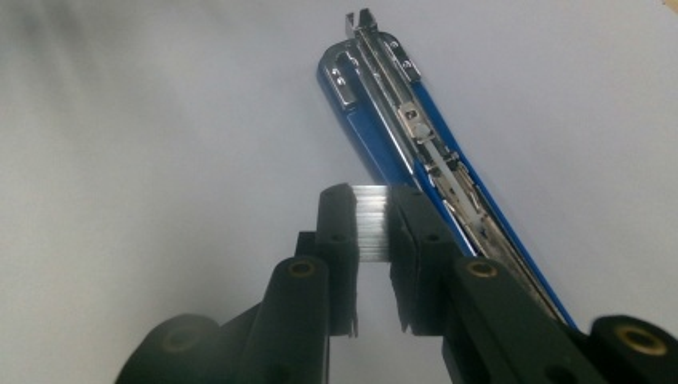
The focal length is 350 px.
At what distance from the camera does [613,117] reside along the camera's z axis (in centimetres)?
21.8

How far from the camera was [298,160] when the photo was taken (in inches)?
8.34

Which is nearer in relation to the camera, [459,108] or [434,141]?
[434,141]

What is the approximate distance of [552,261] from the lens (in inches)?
7.34

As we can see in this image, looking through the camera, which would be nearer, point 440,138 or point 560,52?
point 440,138

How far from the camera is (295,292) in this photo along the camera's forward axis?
6.3 centimetres

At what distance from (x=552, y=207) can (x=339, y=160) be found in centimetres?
12.5

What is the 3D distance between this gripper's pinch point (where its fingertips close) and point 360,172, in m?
0.10

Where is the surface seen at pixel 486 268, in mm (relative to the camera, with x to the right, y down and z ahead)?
(29, 15, 68)

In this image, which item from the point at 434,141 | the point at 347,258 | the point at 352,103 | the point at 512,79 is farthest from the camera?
the point at 512,79

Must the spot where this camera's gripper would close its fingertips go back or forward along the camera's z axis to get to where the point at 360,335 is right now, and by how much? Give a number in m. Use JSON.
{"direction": "forward", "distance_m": 0.063}

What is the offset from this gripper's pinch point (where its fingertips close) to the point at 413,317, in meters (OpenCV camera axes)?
(0.008, 0.021, -0.037)

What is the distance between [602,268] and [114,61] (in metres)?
0.33

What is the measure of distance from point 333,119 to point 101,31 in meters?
0.19

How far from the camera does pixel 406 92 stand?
7.48 inches

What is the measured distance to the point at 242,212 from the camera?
20.1cm

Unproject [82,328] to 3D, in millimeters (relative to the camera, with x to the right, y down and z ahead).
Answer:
(-133, 71, 179)

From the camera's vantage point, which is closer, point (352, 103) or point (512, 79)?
point (352, 103)

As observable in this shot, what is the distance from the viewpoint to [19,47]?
0.25m

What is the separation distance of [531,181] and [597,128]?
0.06 m

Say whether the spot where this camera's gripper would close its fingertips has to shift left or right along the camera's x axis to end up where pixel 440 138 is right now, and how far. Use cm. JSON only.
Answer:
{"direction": "right", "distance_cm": 4.4}

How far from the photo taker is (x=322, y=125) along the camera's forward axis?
22.1 centimetres

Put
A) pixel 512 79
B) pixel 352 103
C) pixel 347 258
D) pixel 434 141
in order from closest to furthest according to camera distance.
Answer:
1. pixel 347 258
2. pixel 434 141
3. pixel 352 103
4. pixel 512 79

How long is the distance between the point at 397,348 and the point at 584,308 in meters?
0.10

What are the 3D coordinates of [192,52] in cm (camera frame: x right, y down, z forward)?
(-10.3, -9.9, 24.5)

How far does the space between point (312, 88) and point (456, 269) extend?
7.41 inches

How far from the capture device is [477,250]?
0.16 metres
